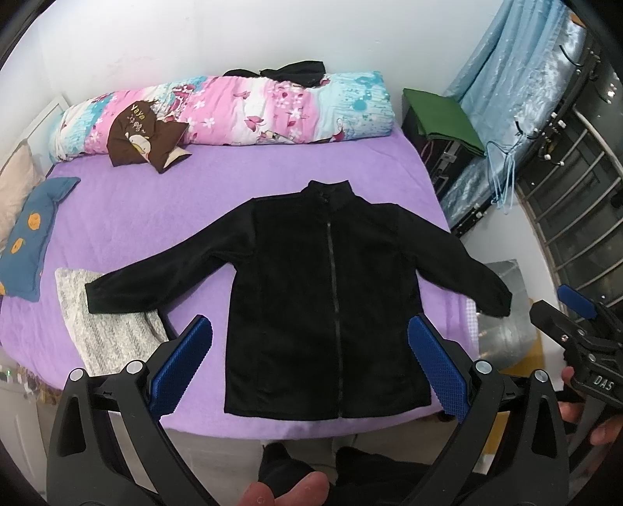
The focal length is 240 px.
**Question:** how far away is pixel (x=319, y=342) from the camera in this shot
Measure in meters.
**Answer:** around 0.566 m

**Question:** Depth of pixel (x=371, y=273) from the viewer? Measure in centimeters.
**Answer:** around 65.9 cm

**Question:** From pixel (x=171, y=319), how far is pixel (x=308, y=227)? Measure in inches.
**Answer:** around 18.9 in

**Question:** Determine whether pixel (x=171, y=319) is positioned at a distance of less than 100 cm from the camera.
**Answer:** yes

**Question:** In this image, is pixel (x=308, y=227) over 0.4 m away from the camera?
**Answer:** yes

